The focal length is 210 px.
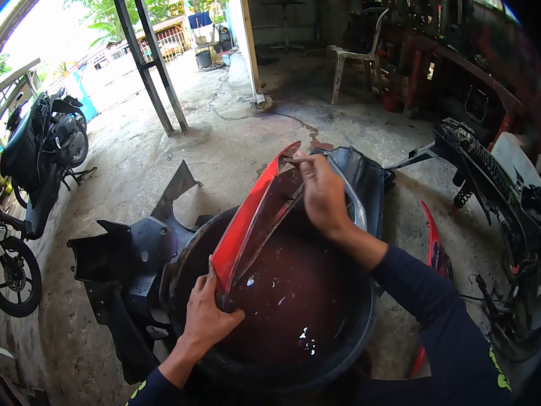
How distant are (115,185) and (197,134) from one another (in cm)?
66.6

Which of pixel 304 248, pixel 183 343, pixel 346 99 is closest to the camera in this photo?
pixel 183 343

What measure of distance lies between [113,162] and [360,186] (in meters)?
1.692

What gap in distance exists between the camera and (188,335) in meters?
0.262

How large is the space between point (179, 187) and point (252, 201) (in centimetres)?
56.1

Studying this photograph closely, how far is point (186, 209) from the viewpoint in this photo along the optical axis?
89.2cm

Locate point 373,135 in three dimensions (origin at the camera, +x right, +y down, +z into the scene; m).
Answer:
(0.654, -0.425, 1.153)

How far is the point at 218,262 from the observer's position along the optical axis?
0.343 metres

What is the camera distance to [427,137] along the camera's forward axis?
1.105 meters

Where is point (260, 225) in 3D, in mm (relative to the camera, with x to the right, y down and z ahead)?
(-22, 51, 471)

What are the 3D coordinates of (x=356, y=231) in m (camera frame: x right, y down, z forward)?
(0.129, 0.042, 0.293)

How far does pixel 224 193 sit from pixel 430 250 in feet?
2.954

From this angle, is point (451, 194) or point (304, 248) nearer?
point (304, 248)

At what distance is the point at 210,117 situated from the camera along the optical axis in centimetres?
148.8

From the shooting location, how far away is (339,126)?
1.228 metres

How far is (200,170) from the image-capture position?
40.89 inches

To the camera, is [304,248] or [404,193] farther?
[404,193]

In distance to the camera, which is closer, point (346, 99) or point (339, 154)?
point (339, 154)

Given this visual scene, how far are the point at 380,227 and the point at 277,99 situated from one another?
4.118 ft

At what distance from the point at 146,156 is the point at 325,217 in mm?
1372

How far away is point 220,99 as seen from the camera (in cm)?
170.5

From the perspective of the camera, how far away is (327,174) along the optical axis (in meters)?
0.301

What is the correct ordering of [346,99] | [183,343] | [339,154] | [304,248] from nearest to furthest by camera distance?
[183,343] < [304,248] < [339,154] < [346,99]
